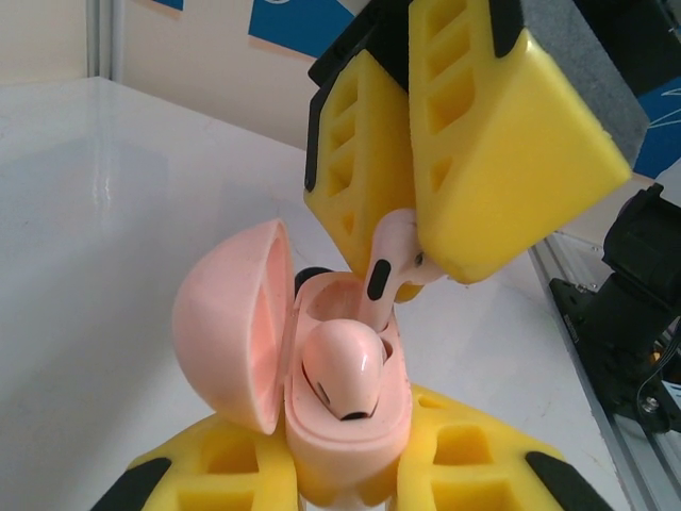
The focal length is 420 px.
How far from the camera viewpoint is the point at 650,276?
0.34 m

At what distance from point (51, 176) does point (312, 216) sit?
25.1 centimetres

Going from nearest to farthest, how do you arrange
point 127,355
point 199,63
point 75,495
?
point 75,495 < point 127,355 < point 199,63

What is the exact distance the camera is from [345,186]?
10.4 centimetres

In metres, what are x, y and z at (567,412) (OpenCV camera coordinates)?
(0.171, 0.119, 0.314)

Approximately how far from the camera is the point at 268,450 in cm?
6.3

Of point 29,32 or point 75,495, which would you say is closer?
point 75,495

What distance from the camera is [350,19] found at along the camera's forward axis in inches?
24.17

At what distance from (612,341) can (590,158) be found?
39.1 centimetres

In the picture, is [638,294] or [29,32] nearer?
[638,294]

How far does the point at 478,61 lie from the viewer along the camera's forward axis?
0.235ft

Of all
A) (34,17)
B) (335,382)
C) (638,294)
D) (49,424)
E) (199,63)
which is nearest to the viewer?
(335,382)

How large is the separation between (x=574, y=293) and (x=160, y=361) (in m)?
0.44

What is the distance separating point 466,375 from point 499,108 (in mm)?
284

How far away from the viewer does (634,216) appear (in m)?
0.36

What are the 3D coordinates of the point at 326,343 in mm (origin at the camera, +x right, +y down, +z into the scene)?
(-2, 13, 64)

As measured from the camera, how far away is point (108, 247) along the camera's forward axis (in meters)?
0.32

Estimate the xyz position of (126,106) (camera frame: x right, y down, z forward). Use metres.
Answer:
(-0.305, -0.210, 0.588)

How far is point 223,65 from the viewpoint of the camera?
678 millimetres

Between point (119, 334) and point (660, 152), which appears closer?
point (119, 334)

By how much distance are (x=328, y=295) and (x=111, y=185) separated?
387 mm

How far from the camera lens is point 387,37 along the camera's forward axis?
117 mm

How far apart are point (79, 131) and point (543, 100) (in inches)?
21.34
